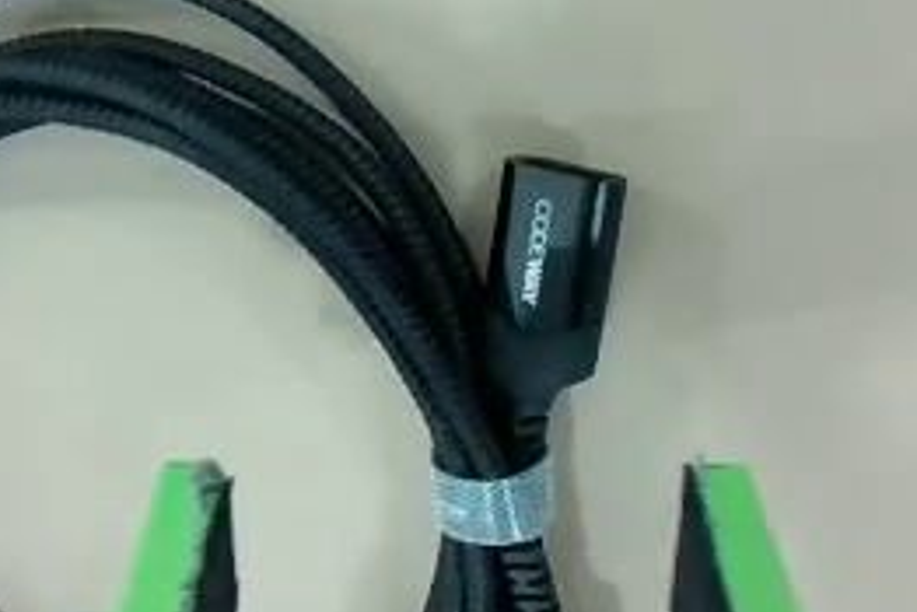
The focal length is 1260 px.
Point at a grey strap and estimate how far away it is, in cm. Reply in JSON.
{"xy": [481, 512], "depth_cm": 18.0}
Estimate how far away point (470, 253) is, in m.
0.184
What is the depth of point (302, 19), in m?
0.185
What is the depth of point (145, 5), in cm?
19.0
